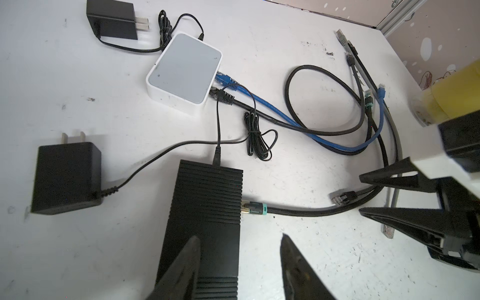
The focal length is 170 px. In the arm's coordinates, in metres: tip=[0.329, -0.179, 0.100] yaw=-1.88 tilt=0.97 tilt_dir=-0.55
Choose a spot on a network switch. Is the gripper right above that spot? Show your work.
Network switch: at (205, 207)
Spot straight below the gripper: (213, 242)
Error right in the image: about -0.009 m
Error up in the image: about 0.026 m
Image right, in the arm's axes = (cos(yaw), sin(yaw)) = (cos(-1.88), sin(-1.88)) = (-0.304, -0.953)
Image up, in the arm's axes = (-sin(yaw), cos(yaw)) = (0.953, -0.304)
Move = error right * image right + error up * image up = -0.009 * (-0.304, -0.953) + 0.026 * (0.953, -0.304) = (0.028, 0.001) m
Goal = tip + move = (0.329, -0.179) + (0.028, 0.001) = (0.357, -0.178) m
Distance to move = sqrt(0.028^2 + 0.001^2) = 0.028 m
Lined up (within 0.02 m)? 0.028 >= 0.02, so no
